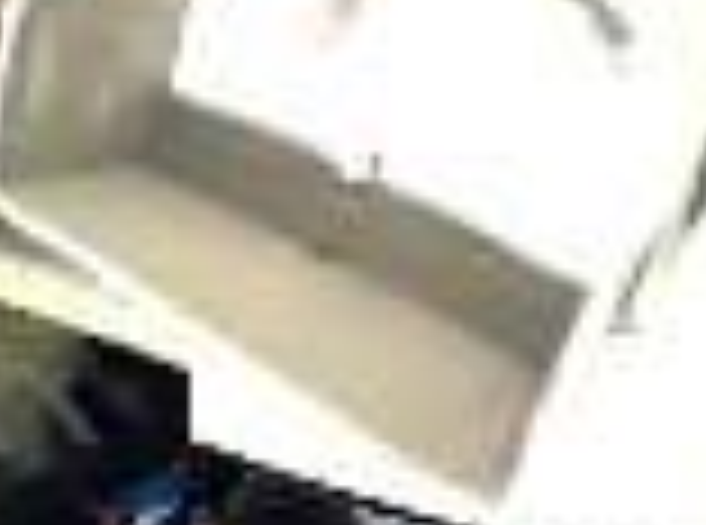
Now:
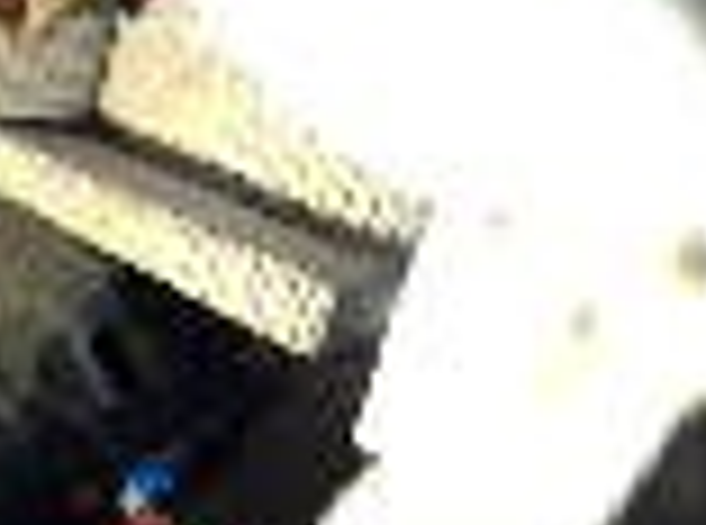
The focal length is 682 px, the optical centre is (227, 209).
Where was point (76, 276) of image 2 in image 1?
[55, 348]
